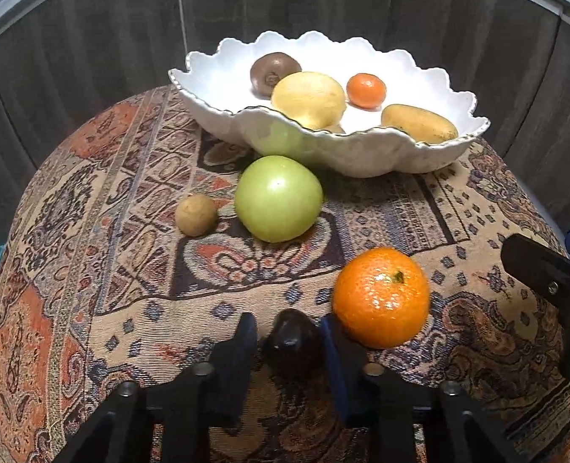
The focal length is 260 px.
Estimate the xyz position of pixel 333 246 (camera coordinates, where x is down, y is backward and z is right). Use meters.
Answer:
(0.009, -0.152, 0.029)

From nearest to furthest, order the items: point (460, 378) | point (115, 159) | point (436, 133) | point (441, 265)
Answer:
point (460, 378) < point (441, 265) < point (436, 133) < point (115, 159)

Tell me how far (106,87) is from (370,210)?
50.8 cm

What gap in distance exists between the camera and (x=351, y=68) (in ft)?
0.93

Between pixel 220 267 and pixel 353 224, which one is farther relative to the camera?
pixel 353 224

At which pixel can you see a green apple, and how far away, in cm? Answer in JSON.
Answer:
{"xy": [277, 199], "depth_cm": 12.8}

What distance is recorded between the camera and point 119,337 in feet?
0.36

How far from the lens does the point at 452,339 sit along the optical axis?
0.12 metres

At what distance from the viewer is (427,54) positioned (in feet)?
1.24

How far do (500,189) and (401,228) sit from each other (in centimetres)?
15.3

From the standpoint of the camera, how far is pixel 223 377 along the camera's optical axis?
0.07 metres

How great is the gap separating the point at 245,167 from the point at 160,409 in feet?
0.56

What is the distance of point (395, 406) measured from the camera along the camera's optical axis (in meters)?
0.06

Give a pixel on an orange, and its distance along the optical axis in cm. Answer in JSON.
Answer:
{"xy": [382, 296], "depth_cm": 9.7}

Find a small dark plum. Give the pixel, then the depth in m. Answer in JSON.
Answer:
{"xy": [293, 342], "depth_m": 0.100}

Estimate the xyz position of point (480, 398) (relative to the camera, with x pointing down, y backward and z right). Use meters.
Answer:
(0.089, -0.090, 0.109)

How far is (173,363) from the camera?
10.6cm

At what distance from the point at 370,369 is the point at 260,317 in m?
0.07

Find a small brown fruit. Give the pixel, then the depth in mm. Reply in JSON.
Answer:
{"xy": [196, 215], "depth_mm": 143}

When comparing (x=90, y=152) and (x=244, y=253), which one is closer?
(x=244, y=253)

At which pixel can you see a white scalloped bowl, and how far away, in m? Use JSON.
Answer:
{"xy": [359, 155], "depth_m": 0.133}

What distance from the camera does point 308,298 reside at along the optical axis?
0.432 feet
